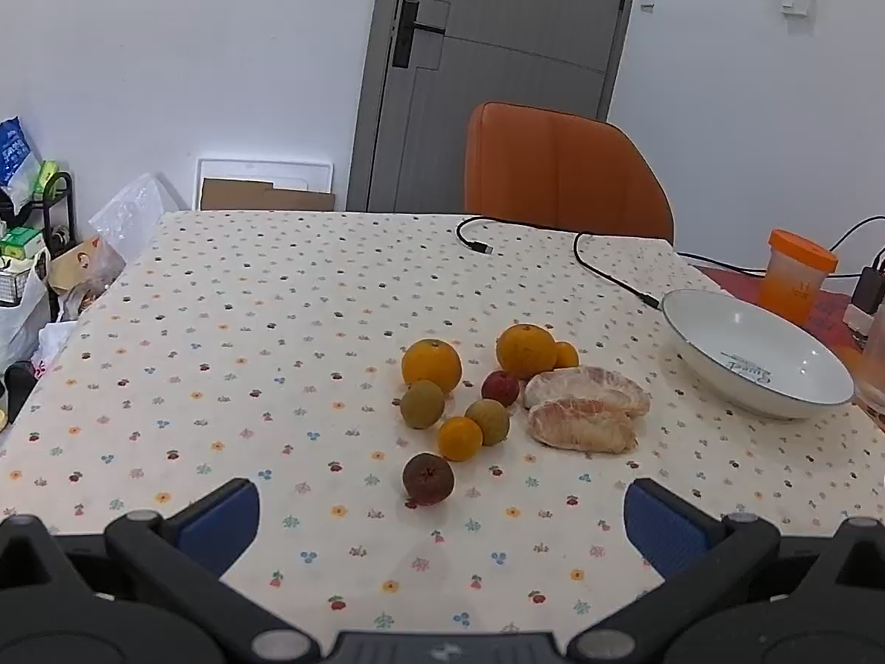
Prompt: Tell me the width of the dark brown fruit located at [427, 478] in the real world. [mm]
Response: 26 mm

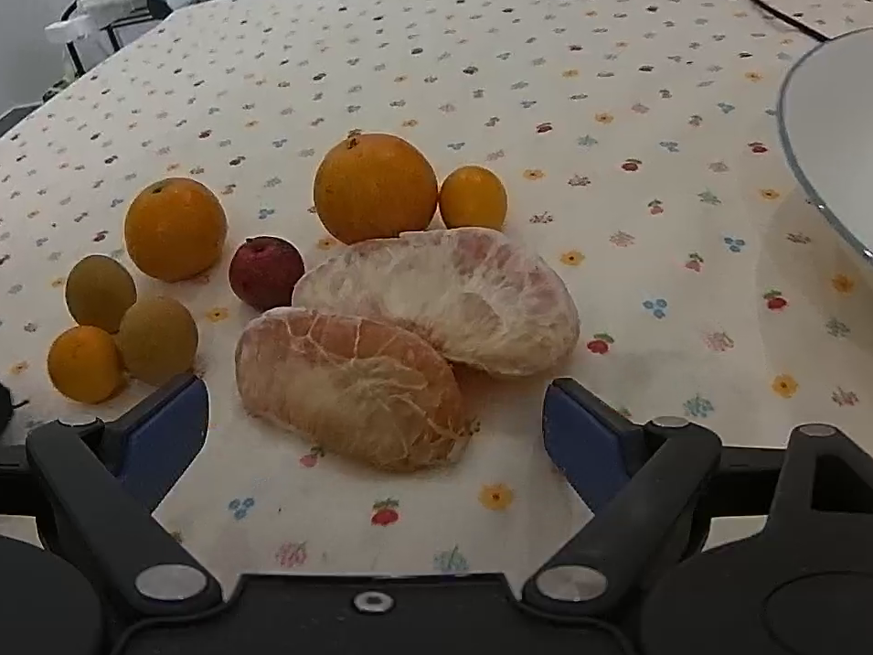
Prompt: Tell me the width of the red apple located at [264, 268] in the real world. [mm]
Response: 23 mm

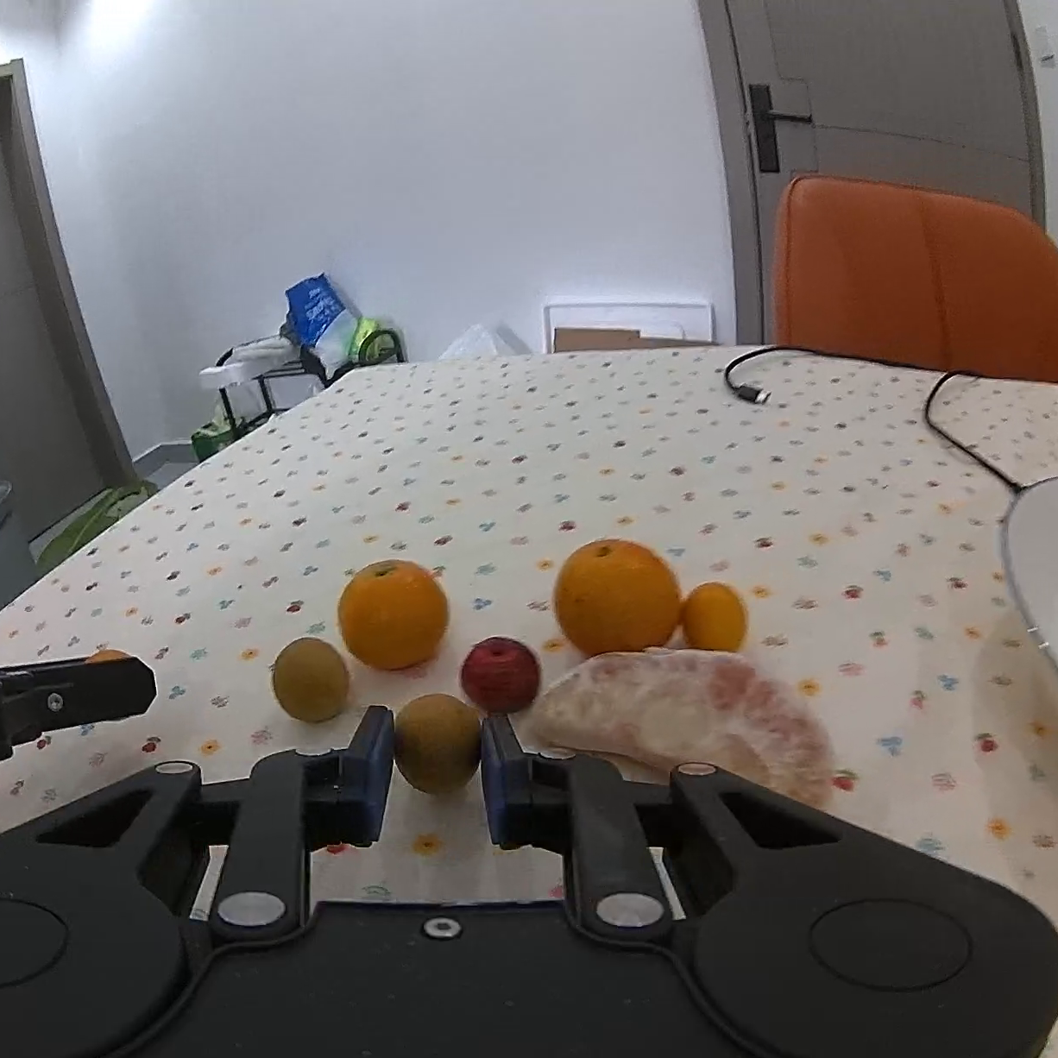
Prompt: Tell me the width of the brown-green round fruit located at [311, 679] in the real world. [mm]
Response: 26 mm

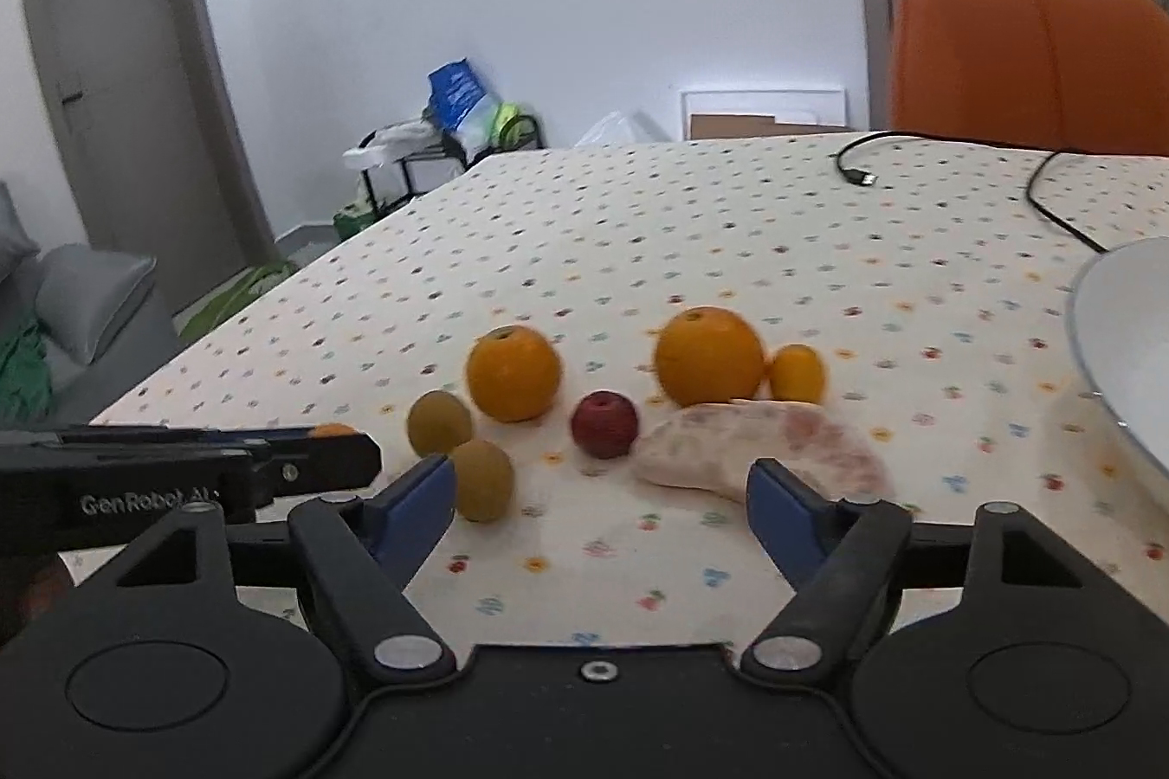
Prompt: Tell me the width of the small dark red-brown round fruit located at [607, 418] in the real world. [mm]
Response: 24 mm

